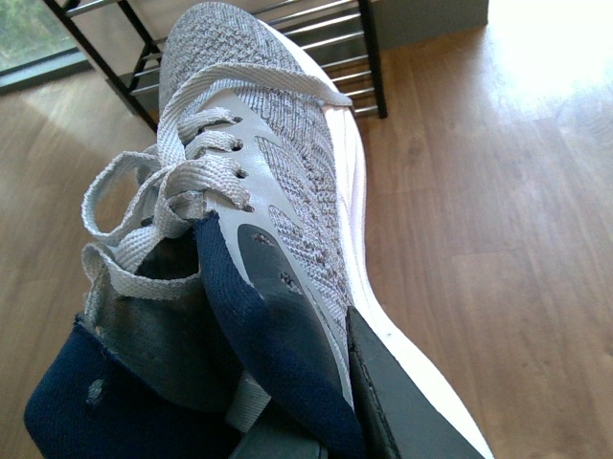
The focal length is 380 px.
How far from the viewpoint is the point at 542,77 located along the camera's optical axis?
726mm

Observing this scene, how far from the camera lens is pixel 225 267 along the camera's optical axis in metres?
0.071

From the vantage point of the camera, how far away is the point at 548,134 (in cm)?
65.6

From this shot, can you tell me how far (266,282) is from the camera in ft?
0.232

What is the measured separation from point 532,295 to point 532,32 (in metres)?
0.607

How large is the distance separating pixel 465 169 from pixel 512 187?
0.267 feet

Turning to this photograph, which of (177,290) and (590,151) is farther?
(590,151)

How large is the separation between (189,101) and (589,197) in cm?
65.0

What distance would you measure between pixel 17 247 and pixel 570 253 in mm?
1107

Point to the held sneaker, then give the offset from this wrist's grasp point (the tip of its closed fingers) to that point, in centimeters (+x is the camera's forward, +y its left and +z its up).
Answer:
(279, 182), offset (0.6, 1.6, 3.7)

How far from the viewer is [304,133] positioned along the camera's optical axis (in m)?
0.142

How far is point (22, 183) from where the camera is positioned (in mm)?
1020

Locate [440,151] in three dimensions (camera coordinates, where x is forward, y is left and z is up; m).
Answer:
(0.694, -0.243, 0.151)

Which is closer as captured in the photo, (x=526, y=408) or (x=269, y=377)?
(x=269, y=377)

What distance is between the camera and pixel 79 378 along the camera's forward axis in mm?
91

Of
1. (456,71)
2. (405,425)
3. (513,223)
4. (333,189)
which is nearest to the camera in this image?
(405,425)

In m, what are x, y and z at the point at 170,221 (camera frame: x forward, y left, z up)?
(0.092, 0.033, 0.003)

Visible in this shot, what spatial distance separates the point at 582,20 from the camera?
2.580ft
